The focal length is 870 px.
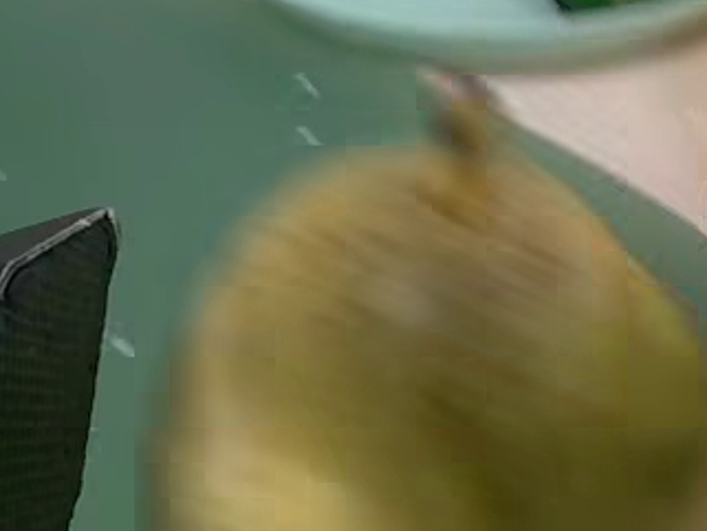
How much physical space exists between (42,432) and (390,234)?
1.47 inches

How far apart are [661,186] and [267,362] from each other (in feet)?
0.43

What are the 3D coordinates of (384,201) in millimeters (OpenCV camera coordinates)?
(3, -7, 93)

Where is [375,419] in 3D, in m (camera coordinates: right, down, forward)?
(0.002, 0.015, 0.086)

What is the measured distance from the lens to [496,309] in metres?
0.09

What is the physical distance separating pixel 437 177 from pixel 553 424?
28 mm

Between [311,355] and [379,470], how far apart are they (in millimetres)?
13

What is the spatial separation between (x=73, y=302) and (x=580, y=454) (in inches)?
2.01

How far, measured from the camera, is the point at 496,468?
0.277 feet

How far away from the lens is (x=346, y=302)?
0.292 ft

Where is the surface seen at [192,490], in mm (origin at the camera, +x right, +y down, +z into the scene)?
(-18, 25, 99)

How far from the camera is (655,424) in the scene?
8.7 centimetres

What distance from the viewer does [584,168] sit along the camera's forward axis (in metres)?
0.20

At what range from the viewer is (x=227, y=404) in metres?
0.10

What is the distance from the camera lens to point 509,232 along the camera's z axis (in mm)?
87

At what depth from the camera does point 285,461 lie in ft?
0.29

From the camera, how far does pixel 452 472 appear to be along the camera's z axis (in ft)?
0.28

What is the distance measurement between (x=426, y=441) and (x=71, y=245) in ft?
0.13
